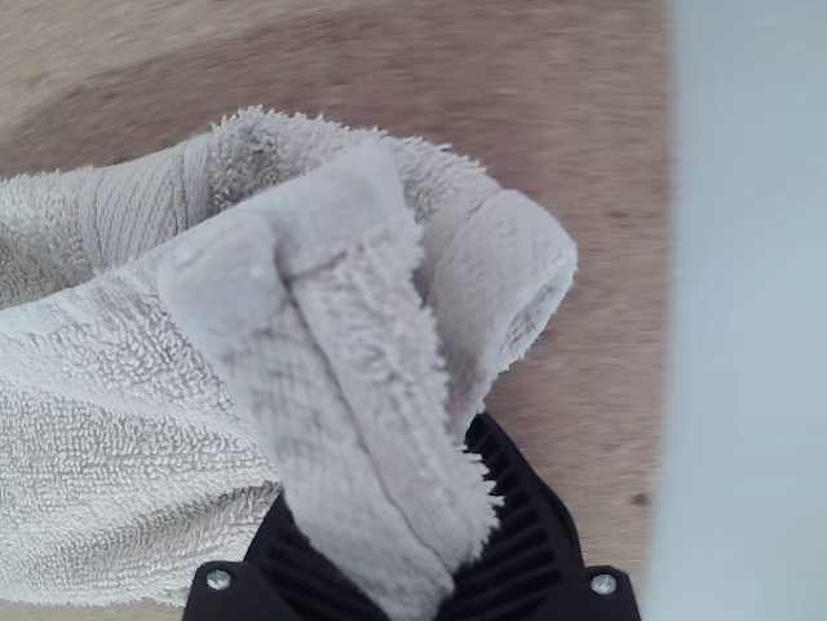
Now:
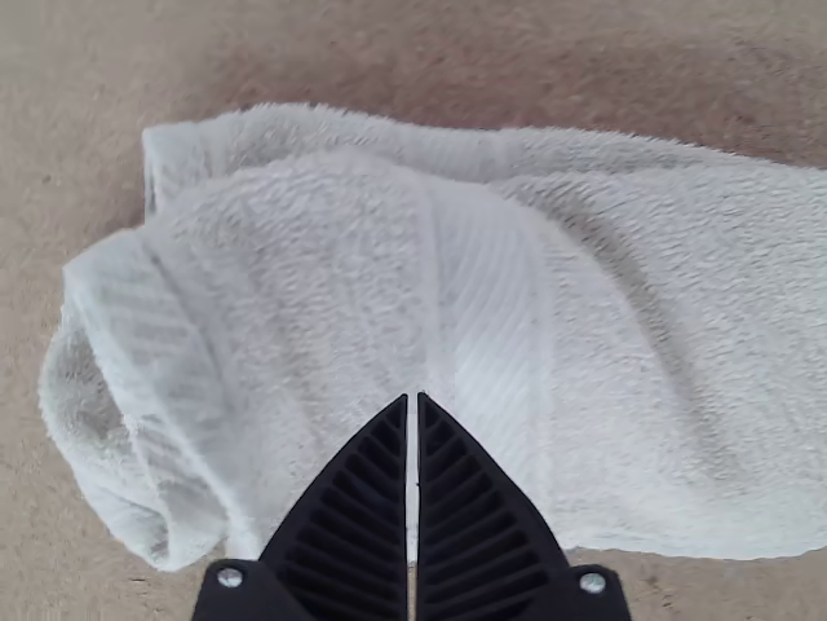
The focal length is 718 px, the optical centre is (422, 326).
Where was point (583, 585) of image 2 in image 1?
on the gripper
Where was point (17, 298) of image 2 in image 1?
out of view
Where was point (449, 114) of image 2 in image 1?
out of view
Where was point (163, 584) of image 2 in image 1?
out of view
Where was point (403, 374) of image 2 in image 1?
out of view
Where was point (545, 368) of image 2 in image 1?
out of view
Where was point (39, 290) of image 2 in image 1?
out of view
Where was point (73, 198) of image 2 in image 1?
out of view
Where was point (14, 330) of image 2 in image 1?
out of view
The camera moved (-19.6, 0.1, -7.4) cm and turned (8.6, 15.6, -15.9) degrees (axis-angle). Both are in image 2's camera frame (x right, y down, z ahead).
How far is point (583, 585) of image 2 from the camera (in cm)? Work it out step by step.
In image 1: it moves with the camera, so can't triangulate
Depth ≈ 9.6 cm
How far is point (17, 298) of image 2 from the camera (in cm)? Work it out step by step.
In image 1: out of view, so can't triangulate
Depth ≈ 18.0 cm
